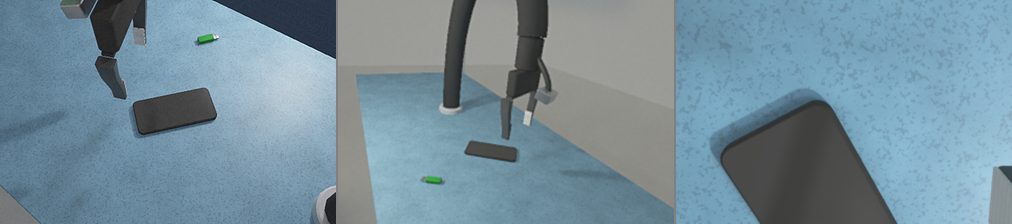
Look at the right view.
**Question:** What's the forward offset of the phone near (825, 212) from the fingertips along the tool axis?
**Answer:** About 3.7 inches.

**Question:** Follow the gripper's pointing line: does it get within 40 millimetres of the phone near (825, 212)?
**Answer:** Nope.

